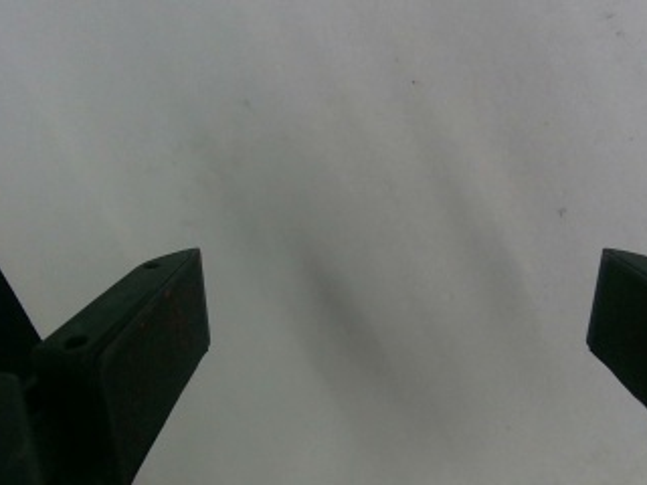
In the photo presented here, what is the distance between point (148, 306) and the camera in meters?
0.075

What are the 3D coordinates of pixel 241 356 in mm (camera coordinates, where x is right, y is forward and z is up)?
(-26, 145, -37)

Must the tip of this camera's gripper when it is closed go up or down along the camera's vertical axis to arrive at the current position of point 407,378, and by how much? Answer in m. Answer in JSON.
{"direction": "down", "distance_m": 0.038}

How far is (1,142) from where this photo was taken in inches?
5.71

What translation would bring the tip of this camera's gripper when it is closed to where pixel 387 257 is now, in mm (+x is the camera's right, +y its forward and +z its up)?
(3, 25, 2)

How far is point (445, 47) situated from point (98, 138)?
0.110 m

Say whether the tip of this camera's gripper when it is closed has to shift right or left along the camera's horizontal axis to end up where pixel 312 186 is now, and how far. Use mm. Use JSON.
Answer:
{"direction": "left", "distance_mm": 21}

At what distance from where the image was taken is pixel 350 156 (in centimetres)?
13.4

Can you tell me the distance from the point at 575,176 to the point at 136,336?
12.5 centimetres

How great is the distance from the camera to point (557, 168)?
5.03 inches

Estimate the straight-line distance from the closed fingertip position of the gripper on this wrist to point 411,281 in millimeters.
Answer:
28

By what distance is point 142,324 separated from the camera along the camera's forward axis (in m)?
0.072

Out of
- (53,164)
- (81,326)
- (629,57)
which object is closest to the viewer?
(81,326)

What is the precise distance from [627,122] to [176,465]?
0.595 feet

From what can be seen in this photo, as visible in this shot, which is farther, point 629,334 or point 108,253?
point 108,253

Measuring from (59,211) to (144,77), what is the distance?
0.050 m

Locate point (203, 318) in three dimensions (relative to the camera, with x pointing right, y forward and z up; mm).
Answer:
(-26, 99, -17)

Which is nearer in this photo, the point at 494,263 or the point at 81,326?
the point at 81,326

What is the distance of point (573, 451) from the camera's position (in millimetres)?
136

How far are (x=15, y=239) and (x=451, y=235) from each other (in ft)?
0.457

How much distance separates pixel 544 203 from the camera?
5.09 inches

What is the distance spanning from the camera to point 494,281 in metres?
0.134

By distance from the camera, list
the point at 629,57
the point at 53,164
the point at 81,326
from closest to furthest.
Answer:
the point at 81,326, the point at 629,57, the point at 53,164

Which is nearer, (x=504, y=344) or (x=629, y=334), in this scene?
(x=629, y=334)

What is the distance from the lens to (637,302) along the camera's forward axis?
0.076 m

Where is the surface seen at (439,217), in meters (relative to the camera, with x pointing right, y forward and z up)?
(0.036, 0.133, 0.008)

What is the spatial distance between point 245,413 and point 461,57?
5.18 inches
